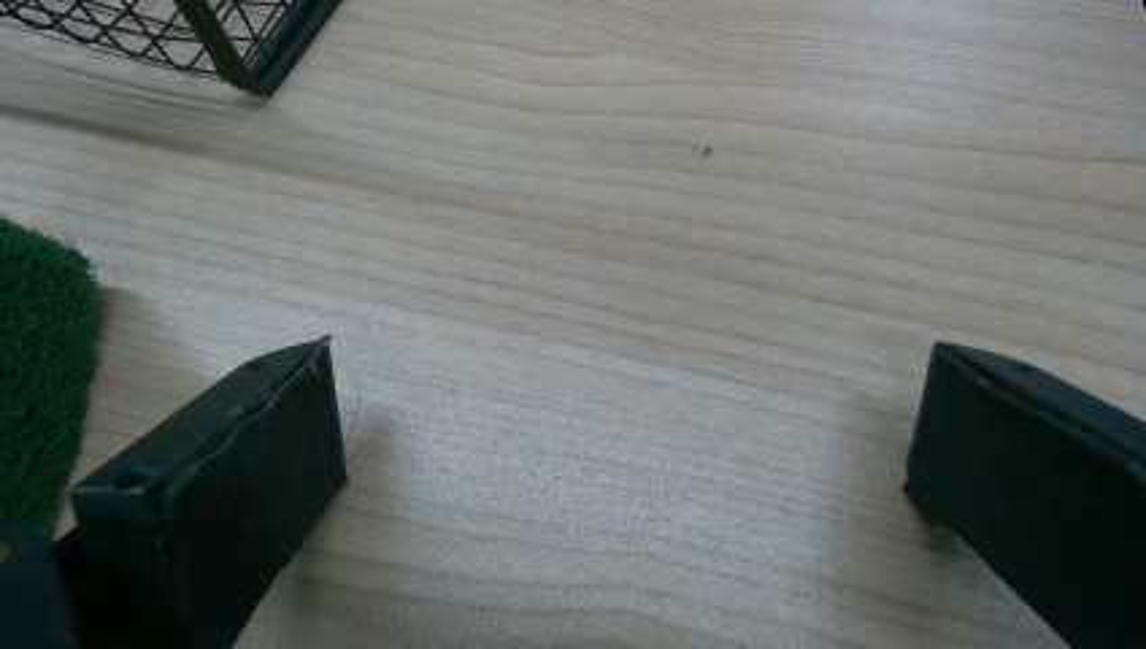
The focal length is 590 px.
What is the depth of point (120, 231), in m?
0.12
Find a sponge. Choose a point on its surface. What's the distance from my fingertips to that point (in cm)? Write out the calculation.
Where the fingertips would meet: at (618, 358), depth ≈ 11.2 cm
Sponge: at (50, 293), depth ≈ 9.7 cm
Forward = object depth - fingertip depth = 9.7 - 11.2 = -1.5 cm
Right of the fingertips ≈ -9.6 cm
Down from the fingertips ≈ -1.2 cm
Straight-line distance = sqrt(forward^2 + right^2 + down^2) = sqrt((-1.5)^2 + (-9.6)^2 + (-1.2)^2) = 9.8 cm
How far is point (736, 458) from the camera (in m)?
0.10
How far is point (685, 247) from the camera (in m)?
0.12
